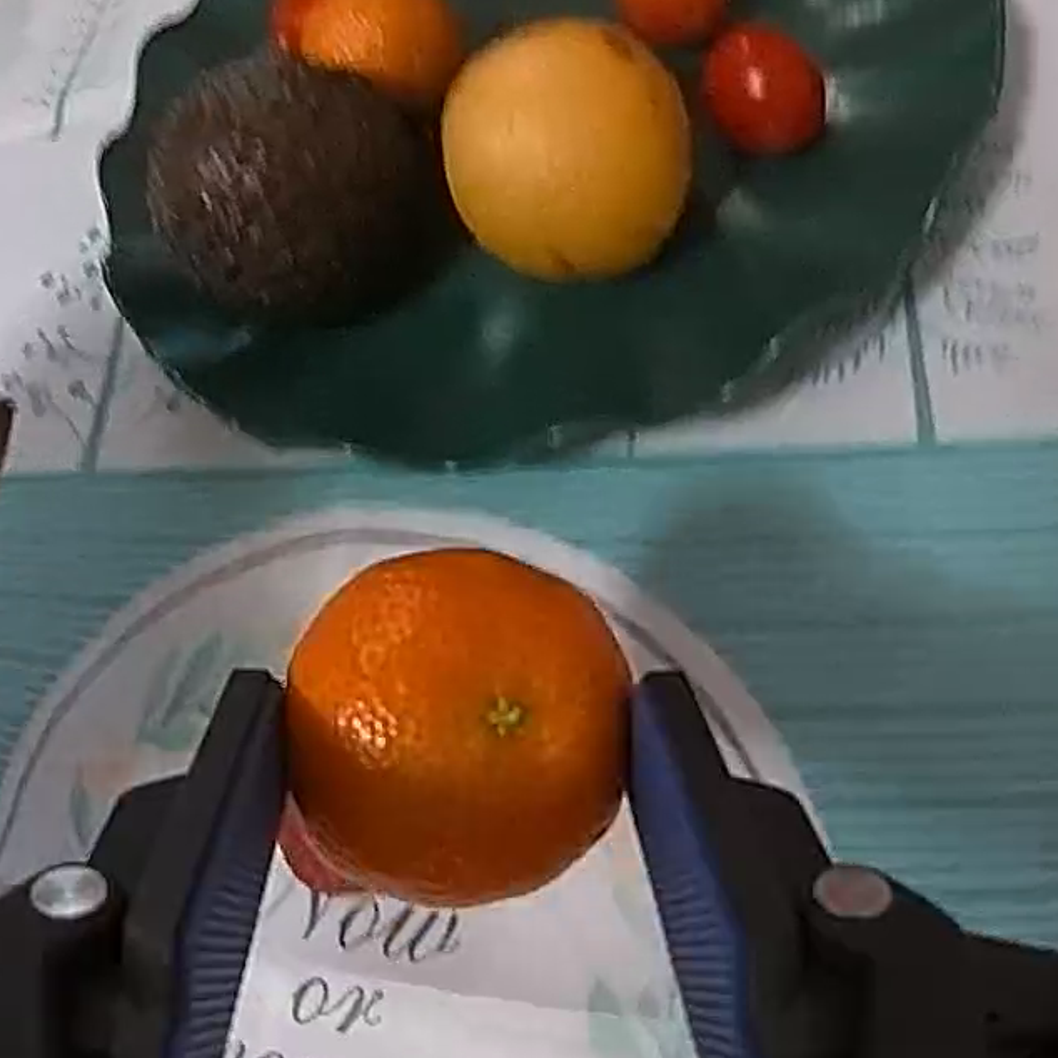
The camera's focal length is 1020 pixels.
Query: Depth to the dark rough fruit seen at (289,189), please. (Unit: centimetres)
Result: Approximately 20.7 cm.
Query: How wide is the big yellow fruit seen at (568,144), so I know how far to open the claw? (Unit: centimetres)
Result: Maybe 4.9 cm.
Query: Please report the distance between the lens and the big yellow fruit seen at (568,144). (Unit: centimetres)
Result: It's 18.8 cm away.
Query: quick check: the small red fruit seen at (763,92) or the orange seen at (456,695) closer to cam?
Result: It's the orange.
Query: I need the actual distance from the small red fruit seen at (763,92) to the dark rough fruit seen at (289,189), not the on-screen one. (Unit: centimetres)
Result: Somewhere around 10.3 cm.
